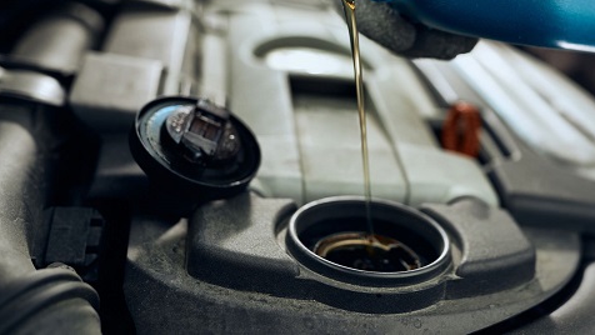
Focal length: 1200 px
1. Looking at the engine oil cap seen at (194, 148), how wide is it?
6.8 centimeters.
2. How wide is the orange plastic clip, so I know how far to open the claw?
2.4 centimeters.
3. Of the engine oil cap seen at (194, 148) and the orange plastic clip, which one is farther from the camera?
The orange plastic clip.
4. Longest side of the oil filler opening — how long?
8.6 centimeters.
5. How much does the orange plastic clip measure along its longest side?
3.4 centimeters.
